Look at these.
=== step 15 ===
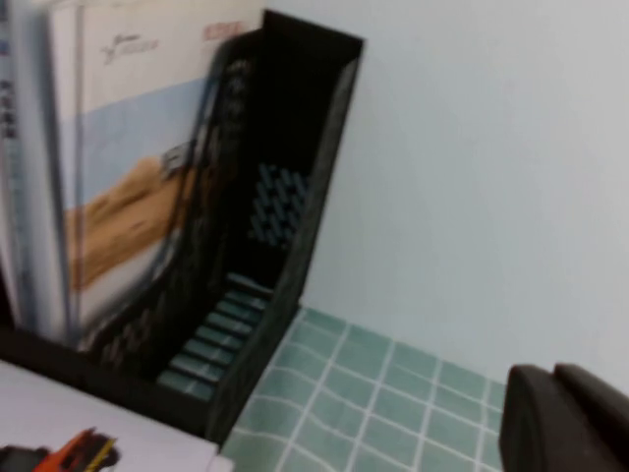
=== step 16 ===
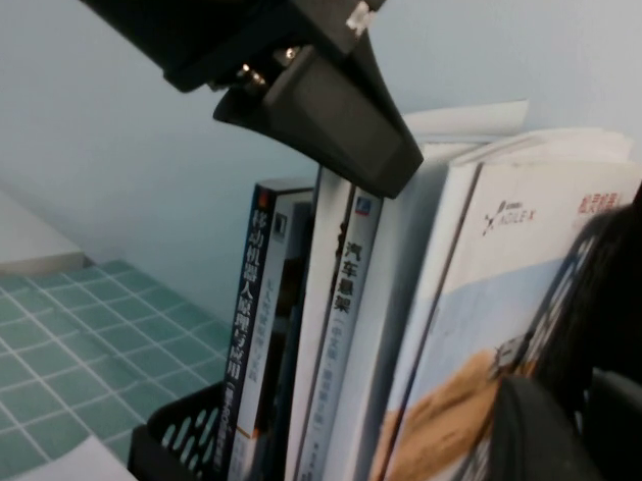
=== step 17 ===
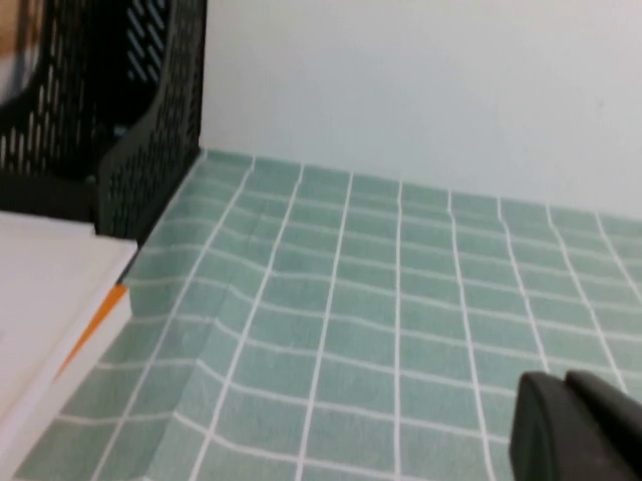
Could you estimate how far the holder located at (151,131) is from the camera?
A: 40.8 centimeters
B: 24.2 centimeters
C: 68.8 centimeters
A
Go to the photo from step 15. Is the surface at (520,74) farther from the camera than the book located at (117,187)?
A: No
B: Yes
B
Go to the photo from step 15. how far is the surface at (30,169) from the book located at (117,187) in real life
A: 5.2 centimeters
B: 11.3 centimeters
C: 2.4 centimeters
A
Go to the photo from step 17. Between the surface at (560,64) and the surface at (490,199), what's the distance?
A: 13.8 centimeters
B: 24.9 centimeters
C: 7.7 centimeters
A
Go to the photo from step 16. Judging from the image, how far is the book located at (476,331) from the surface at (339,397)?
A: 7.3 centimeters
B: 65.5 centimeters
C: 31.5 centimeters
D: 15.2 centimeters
A
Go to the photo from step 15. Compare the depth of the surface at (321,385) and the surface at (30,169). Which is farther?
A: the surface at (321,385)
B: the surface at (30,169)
A
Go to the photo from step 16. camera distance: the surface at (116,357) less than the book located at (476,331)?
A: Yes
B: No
B
